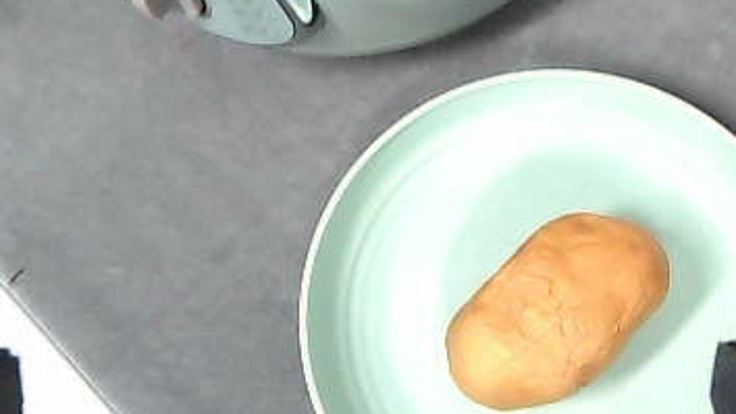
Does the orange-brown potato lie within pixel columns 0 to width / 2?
no

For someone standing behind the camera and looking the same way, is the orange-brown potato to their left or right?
right

